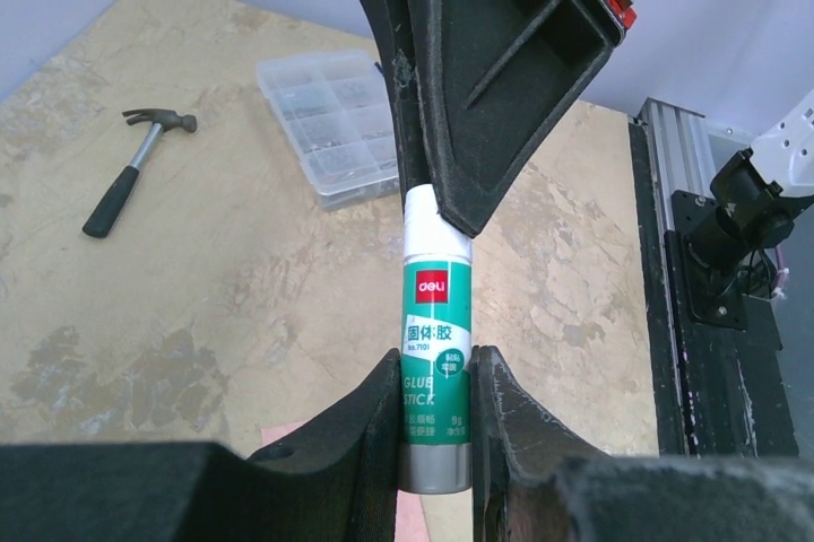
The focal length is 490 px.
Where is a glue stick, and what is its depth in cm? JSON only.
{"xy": [436, 305], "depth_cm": 12.8}
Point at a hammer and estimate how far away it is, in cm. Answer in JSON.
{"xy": [133, 169], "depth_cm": 46.9}
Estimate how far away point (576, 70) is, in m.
0.157
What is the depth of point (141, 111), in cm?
51.0
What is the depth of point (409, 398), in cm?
12.3
